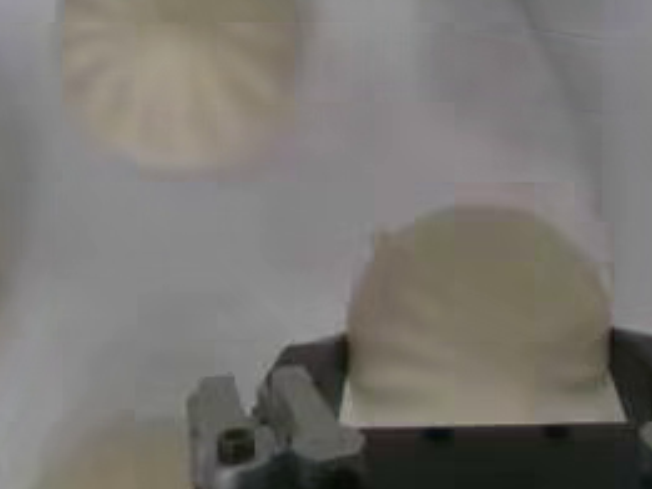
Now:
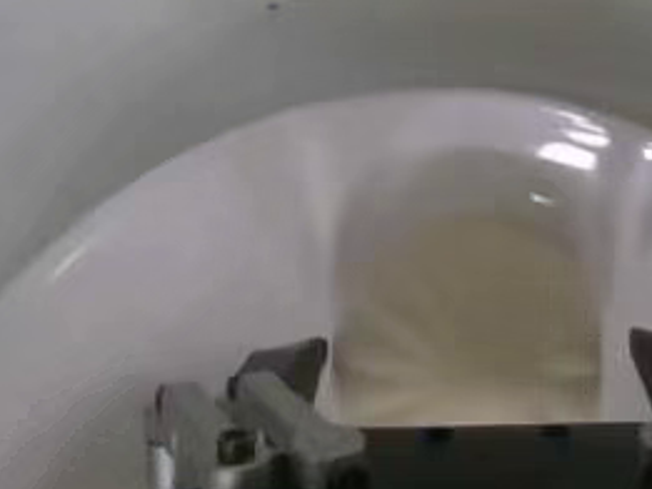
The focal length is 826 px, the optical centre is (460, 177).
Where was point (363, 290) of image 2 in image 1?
out of view
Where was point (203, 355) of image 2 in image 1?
out of view
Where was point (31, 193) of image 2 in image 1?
out of view
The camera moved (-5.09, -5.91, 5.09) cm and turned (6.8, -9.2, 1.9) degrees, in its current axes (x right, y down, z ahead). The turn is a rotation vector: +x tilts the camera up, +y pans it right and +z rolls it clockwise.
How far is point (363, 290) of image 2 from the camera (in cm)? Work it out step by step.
In image 1: out of view, so can't triangulate
Estimated depth: about 24.3 cm
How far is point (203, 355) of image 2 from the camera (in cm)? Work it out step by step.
In image 1: out of view, so can't triangulate
Estimated depth: about 24.0 cm
